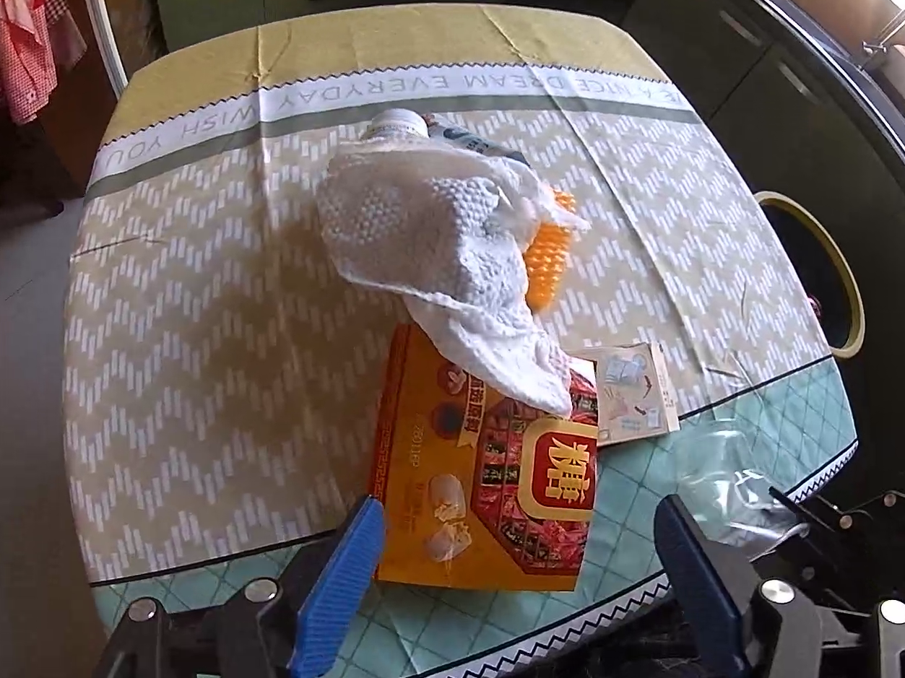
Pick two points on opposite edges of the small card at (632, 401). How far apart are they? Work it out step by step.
True span ≈ 5.5 cm
Edge pixels: (619, 346), (641, 438)
Span in pixels = √((641 − 619)² + (438 − 346)²) = 95 px
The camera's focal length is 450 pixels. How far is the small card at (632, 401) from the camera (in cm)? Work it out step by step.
Depth = focal length × true span ÷ span in pixels = 450 × 5.5 ÷ 95 = 26.1 cm
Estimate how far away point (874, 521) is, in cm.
17.2
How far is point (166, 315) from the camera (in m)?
0.20
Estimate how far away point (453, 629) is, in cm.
20.2
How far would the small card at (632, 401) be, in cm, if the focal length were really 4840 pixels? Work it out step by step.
Depth = focal length × true span ÷ span in pixels = 4840 × 5.5 ÷ 95 = 280.2 cm
